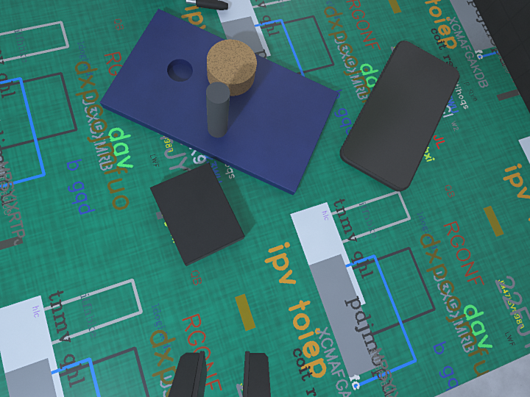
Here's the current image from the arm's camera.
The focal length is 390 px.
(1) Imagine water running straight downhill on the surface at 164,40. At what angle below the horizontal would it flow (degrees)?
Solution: 0°
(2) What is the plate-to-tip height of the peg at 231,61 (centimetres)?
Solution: 2 centimetres
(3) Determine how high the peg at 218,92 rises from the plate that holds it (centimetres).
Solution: 7 centimetres
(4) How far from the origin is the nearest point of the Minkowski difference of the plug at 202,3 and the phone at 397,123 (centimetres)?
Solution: 17 centimetres
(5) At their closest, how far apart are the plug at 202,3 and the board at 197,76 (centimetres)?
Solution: 2 centimetres
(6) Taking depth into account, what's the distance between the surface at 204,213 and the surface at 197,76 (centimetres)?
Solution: 13 centimetres
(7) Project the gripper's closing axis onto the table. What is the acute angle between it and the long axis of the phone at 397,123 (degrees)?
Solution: 61°
